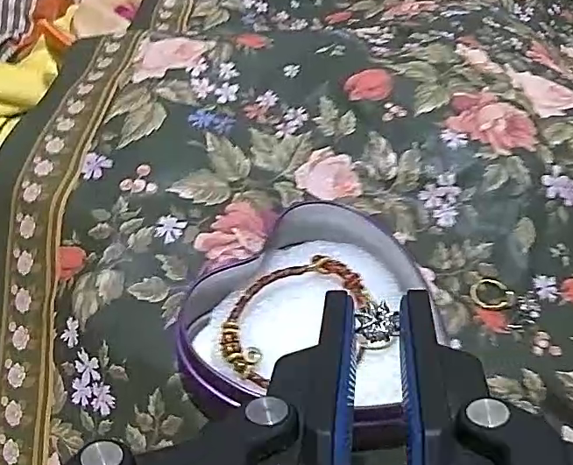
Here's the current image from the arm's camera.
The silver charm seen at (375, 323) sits 0.203 m from the camera.
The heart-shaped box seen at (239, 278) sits 0.204 m from the camera.
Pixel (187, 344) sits 0.181 m from the camera.
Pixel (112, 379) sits 0.210 m from the camera.
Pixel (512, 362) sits 0.221 m from the camera.
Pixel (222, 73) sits 0.321 m from the camera.
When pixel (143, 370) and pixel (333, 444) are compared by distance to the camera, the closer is pixel (333, 444).
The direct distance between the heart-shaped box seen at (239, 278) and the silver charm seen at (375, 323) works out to 0.054 m.
